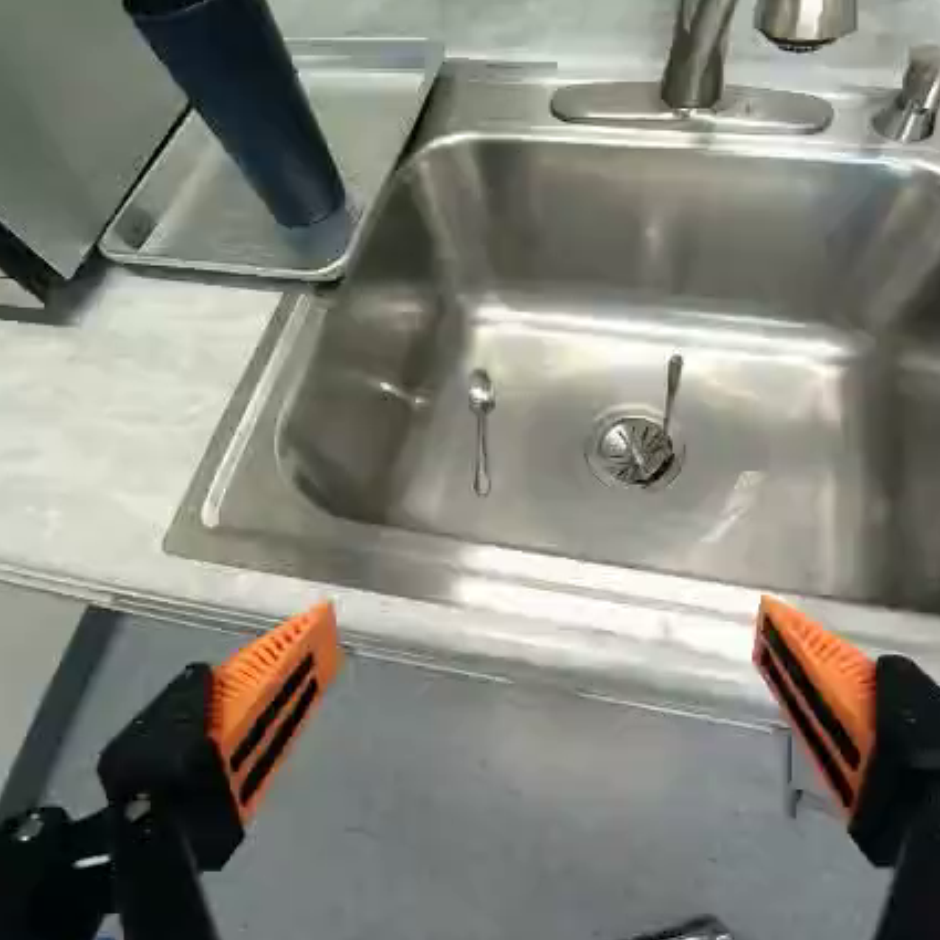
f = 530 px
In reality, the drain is 4.3 inches wide.
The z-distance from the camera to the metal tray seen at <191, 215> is 19.6 inches.
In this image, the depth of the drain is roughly 24.3 inches.
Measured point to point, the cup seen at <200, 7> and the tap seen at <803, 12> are 13.9 inches apart.
